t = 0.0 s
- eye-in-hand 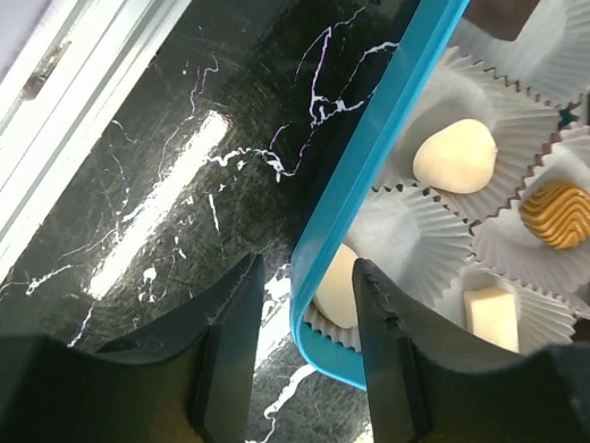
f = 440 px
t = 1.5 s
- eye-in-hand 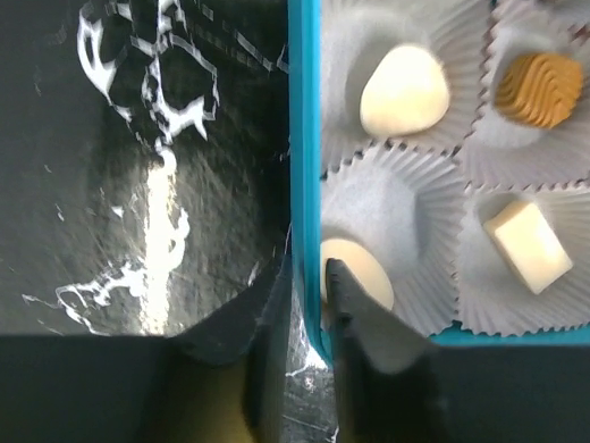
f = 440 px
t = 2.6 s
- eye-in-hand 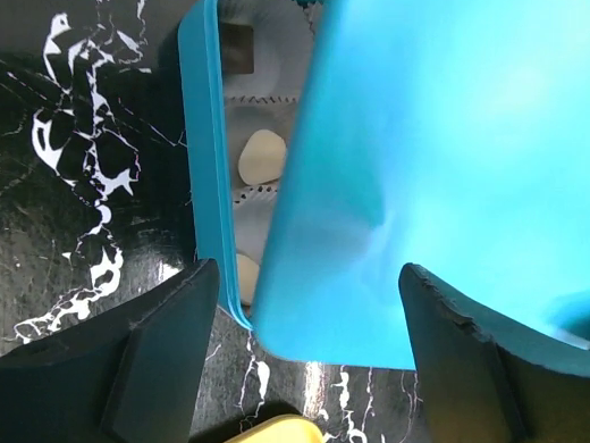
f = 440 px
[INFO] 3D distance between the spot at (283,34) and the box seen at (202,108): 9.4 cm
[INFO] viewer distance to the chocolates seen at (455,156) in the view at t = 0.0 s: 17.7 cm
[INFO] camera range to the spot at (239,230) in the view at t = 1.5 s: 18.6 cm
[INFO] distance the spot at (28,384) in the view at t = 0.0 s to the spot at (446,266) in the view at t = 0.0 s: 17.2 cm
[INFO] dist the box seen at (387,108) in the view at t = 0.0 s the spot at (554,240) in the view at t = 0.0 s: 10.4 cm
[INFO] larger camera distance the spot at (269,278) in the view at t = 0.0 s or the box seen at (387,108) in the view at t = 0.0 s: The spot at (269,278) in the view at t = 0.0 s
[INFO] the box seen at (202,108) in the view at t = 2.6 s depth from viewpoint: 22.0 cm
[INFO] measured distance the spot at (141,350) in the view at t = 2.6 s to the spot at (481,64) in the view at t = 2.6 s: 12.7 cm
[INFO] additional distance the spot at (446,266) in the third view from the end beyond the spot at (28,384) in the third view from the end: 14.9 cm
